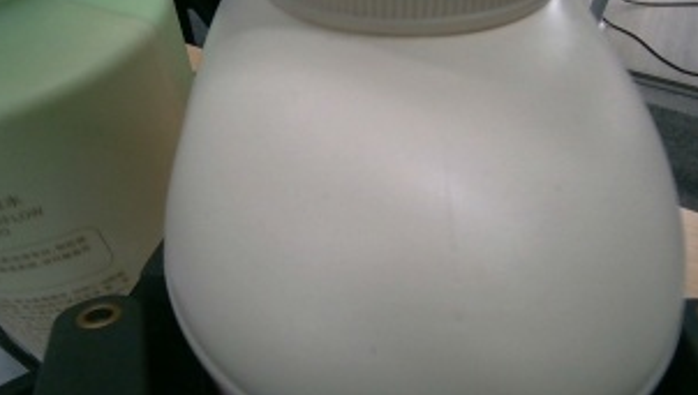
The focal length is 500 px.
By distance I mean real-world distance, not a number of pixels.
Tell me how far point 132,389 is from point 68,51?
0.06m

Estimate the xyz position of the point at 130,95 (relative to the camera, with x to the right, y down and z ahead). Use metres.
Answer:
(-0.043, -0.020, 0.098)

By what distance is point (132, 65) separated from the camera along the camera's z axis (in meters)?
0.10

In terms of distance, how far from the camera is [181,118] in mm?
109

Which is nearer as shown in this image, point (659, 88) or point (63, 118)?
point (63, 118)

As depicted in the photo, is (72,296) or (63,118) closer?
(63,118)

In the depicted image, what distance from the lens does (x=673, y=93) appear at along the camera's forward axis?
1391 mm

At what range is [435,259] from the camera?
0.183 ft

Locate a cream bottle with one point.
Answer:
(419, 227)

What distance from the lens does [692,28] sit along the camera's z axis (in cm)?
161.2

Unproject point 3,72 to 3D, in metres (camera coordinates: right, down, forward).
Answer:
(-0.061, -0.022, 0.085)

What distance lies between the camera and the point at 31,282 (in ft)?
0.36

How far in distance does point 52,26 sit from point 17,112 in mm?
20

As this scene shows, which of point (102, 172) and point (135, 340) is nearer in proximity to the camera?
point (135, 340)

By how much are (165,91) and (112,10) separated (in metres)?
0.02

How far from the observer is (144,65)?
0.10 metres

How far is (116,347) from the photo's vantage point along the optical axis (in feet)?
0.22

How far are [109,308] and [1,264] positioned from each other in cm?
5.0
